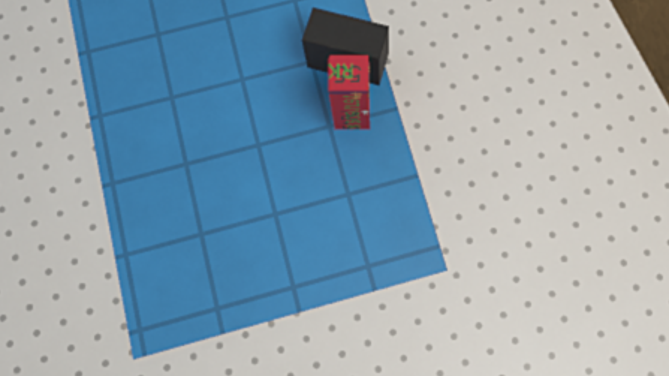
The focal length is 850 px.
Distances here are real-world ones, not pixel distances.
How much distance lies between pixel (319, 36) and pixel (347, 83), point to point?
roughly 6.4 cm
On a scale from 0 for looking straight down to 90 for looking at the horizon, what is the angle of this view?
roughly 15°
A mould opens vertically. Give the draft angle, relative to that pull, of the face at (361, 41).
roughly 90°
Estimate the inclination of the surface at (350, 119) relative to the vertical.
roughly 0°
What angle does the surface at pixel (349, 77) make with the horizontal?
roughly 0°
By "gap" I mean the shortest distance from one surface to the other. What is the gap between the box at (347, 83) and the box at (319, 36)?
roughly 1.2 cm
